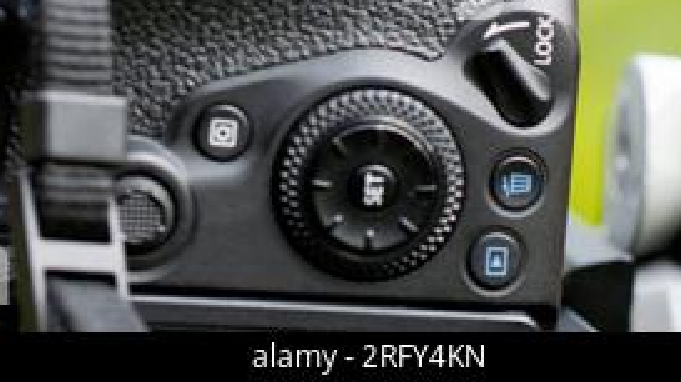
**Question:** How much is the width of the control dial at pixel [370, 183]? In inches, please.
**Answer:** 1.2 in

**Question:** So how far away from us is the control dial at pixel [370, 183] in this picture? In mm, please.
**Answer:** 565 mm

